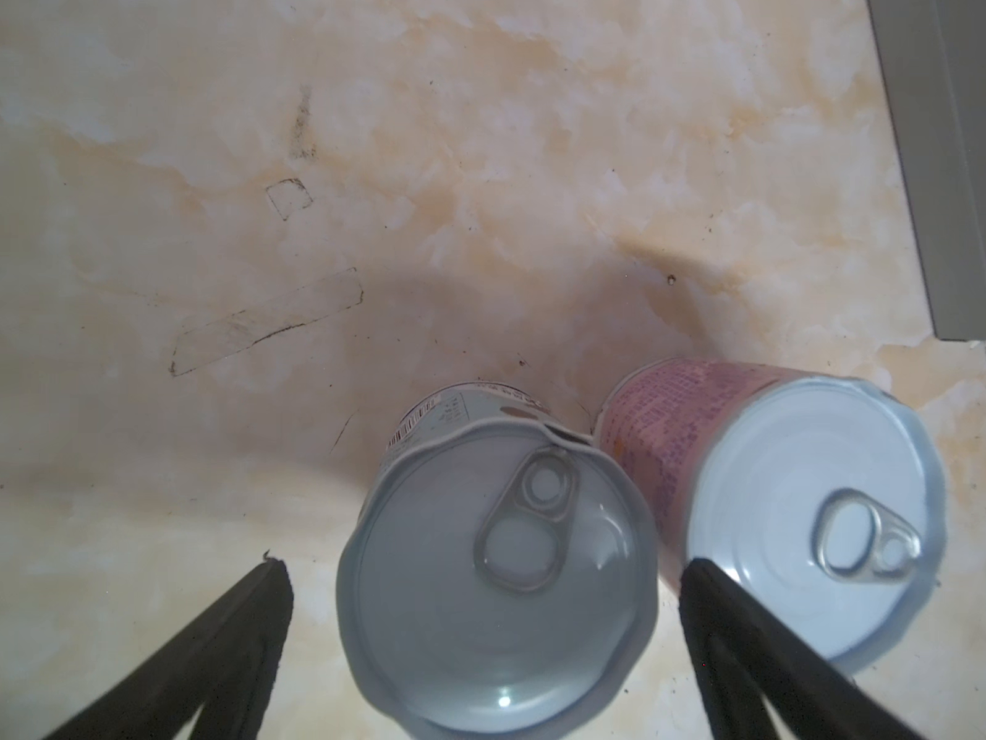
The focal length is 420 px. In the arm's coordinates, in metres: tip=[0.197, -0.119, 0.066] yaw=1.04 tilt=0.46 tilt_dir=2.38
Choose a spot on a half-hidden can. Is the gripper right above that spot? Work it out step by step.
Half-hidden can: pixel (496, 586)
Where the gripper would land: (477, 588)
Offset right in the picture ≈ 0.004 m
Offset up in the picture ≈ 0.000 m
Picture right, in the arm's axes = (cos(yaw), sin(yaw)) = (cos(1.04), sin(1.04)) = (0.506, 0.862)
Picture up, in the arm's axes = (-sin(yaw), cos(yaw)) = (-0.862, 0.506)
Move = offset right * picture right + offset up * picture up = 0.004 * (0.506, 0.862) + 0.000 * (-0.862, 0.506) = (0.002, 0.003) m
Goal = tip + move = (0.197, -0.119) + (0.002, 0.003) = (0.199, -0.116) m
Distance to move = sqrt(0.002^2 + 0.003^2) = 0.004 m
Lined up (within 0.02 m)? 0.004 < 0.02, so yes
